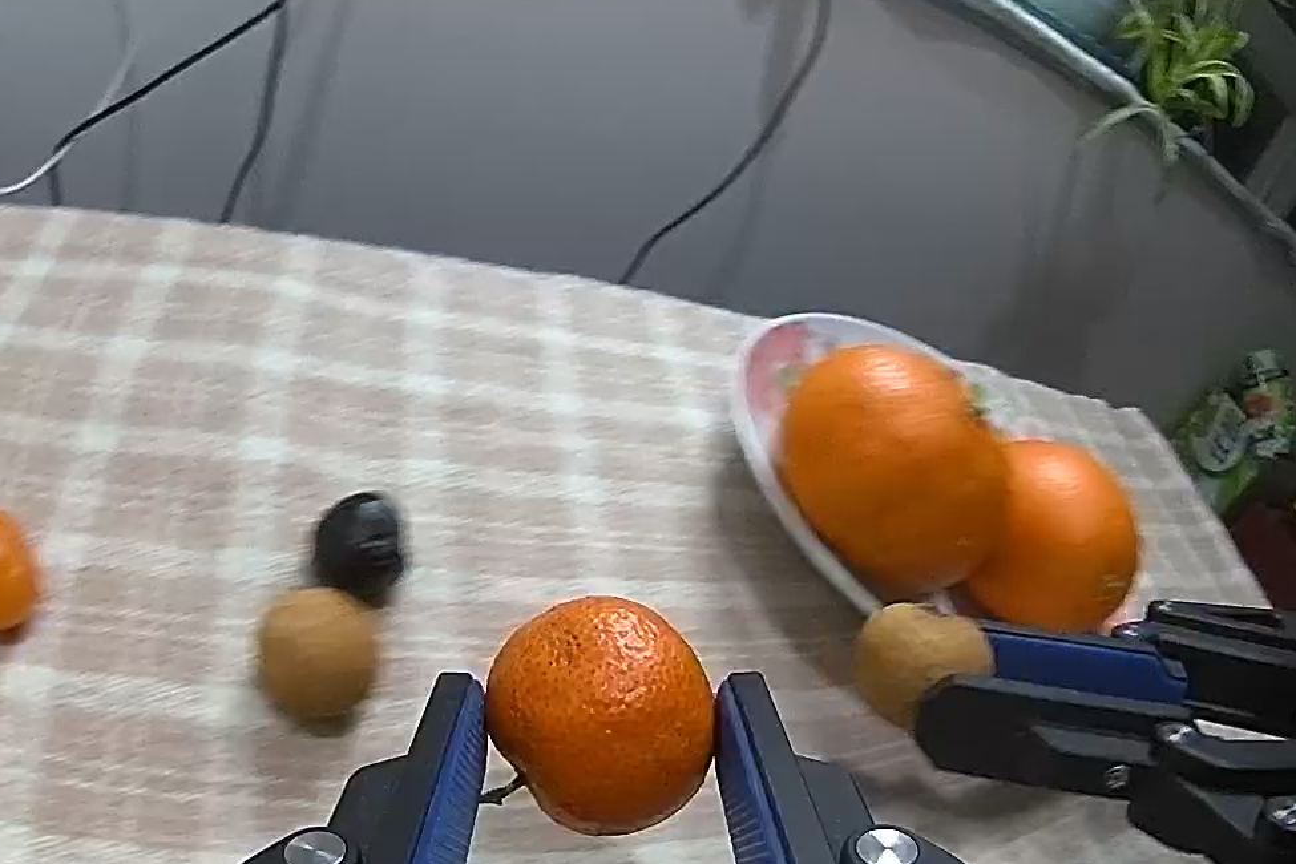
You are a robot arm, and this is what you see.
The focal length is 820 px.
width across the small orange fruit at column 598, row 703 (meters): 0.03
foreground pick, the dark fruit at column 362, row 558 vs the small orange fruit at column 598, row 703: small orange fruit
